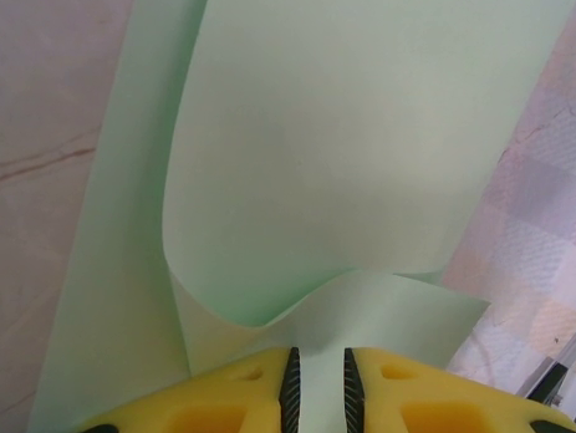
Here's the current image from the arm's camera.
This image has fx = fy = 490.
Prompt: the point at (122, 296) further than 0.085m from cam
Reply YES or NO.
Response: NO

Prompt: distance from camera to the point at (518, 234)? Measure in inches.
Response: 6.8in

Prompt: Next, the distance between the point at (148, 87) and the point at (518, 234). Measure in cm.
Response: 15.7cm

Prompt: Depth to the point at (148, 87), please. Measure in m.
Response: 0.052m

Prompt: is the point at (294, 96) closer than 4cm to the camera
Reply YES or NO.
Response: NO

